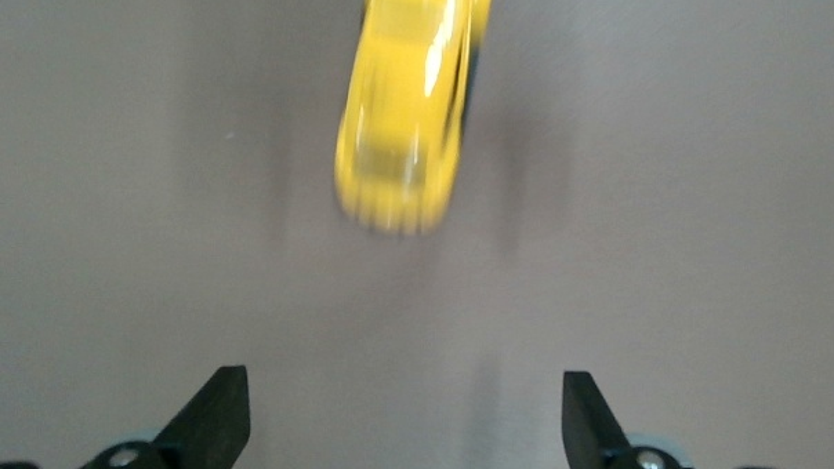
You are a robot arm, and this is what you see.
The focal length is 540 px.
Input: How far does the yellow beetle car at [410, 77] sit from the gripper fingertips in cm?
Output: 9.2
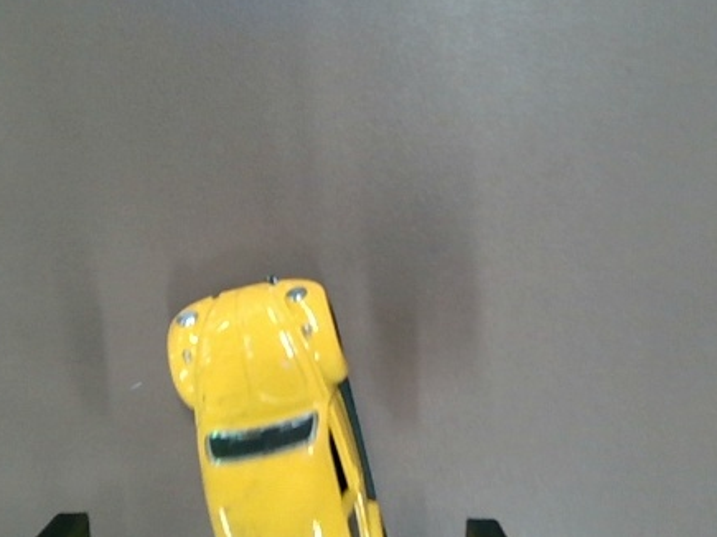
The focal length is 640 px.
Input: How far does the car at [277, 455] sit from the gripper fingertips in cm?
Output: 1.9
